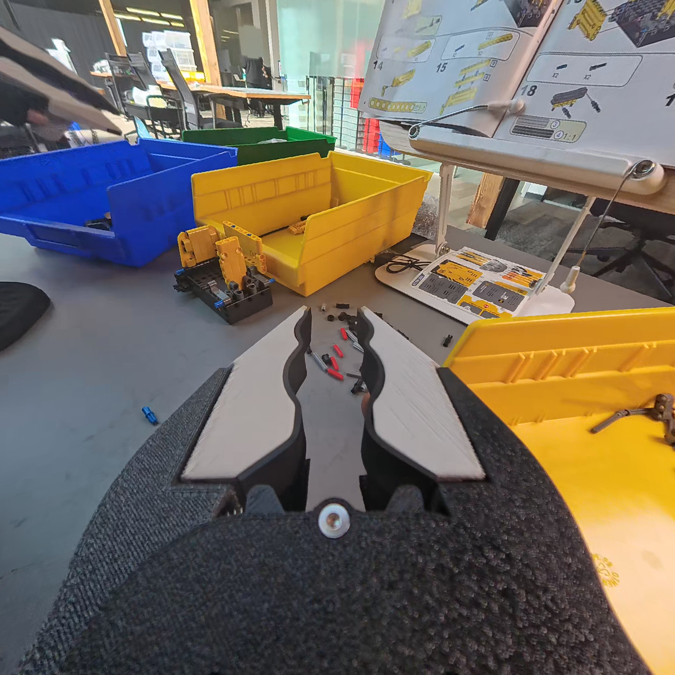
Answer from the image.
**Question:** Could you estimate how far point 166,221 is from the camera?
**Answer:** Roughly 40.3 cm from the viewpoint.

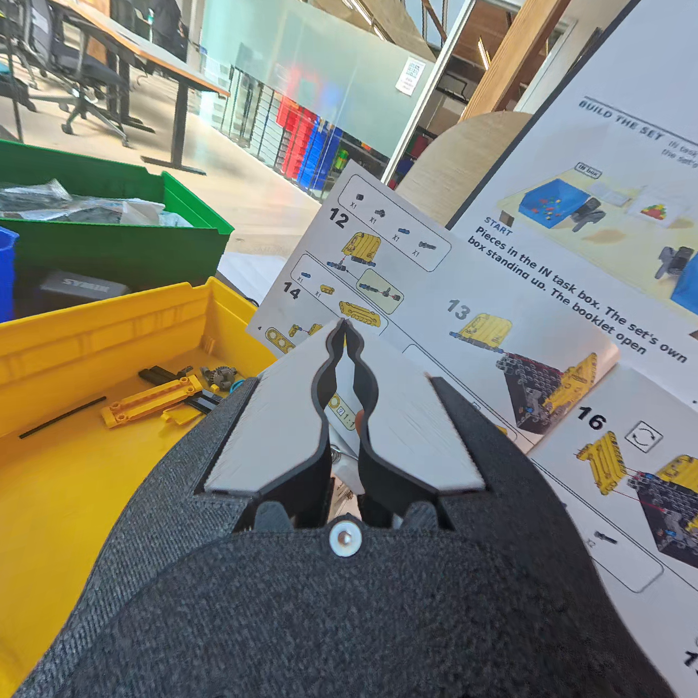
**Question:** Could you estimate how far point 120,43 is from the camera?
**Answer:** Roughly 221.6 cm from the viewpoint.

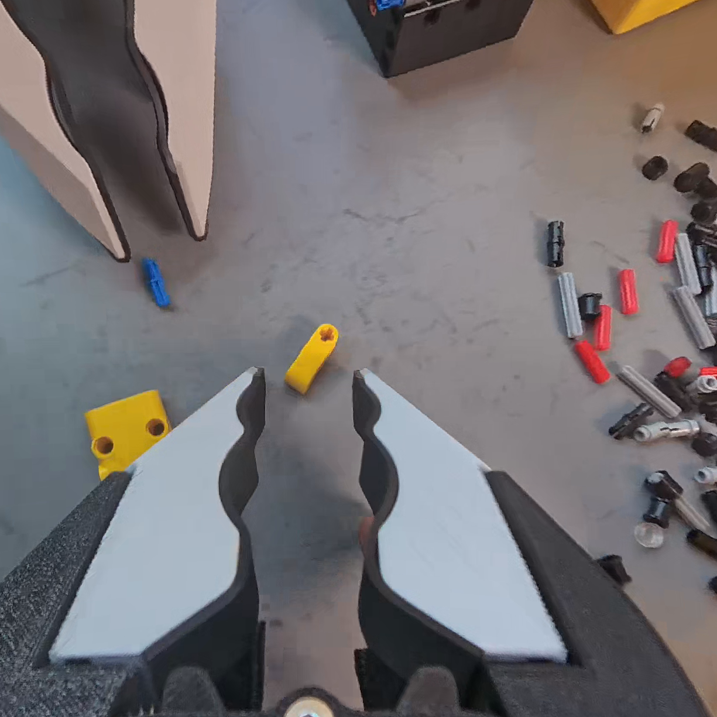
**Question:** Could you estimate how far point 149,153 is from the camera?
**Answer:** Roughly 17.2 cm from the viewpoint.

